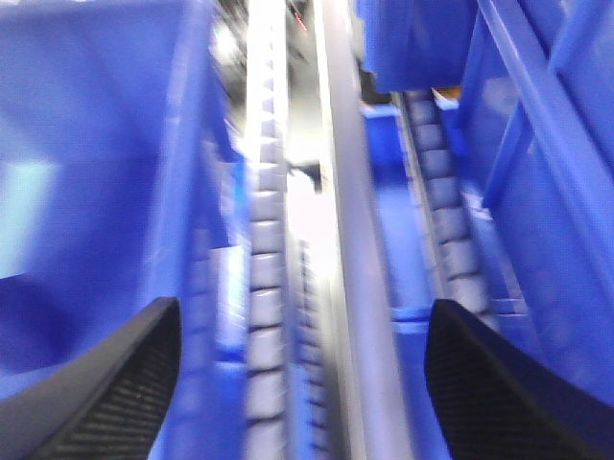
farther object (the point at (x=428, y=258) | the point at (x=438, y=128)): The point at (x=438, y=128).
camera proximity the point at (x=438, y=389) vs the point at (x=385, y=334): The point at (x=438, y=389).
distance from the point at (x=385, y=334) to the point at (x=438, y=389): 23.9 cm.
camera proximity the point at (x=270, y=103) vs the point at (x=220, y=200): The point at (x=220, y=200).
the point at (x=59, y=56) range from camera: 41.0 cm.
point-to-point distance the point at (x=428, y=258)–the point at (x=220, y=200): 19.4 cm.
